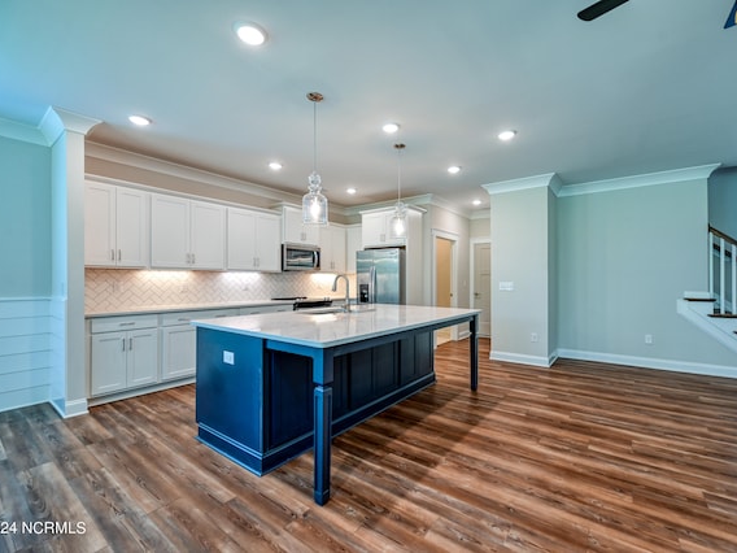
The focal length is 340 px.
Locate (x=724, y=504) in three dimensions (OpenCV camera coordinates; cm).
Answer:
(199, 127, 182)

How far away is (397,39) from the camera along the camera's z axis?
82.2 inches

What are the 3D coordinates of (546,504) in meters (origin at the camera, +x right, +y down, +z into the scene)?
(1.00, 1.27, 1.88)

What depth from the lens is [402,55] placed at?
7.32ft

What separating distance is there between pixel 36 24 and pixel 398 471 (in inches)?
136

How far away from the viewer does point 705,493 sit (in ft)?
6.28

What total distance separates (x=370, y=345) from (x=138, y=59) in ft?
8.06

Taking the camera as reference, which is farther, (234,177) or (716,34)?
(234,177)

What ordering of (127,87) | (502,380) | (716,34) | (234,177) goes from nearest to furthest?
(716,34), (127,87), (502,380), (234,177)

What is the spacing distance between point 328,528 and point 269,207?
4.76 metres

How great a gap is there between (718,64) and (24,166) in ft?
19.2

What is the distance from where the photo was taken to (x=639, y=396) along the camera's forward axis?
3519 mm

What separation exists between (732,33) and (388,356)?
131 inches

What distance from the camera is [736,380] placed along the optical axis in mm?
3985

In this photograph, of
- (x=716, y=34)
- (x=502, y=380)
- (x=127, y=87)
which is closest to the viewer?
(x=716, y=34)

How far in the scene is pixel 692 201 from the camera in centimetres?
435

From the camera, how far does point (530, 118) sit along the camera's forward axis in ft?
10.0

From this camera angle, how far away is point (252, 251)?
5.08 metres

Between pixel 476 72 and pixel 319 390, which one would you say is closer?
pixel 319 390

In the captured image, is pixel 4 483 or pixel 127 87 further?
pixel 127 87

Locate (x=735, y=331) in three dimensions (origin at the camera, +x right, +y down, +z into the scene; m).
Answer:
(4.58, 0.69, 4.06)

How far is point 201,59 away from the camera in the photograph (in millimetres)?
2339

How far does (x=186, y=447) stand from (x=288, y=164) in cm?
324
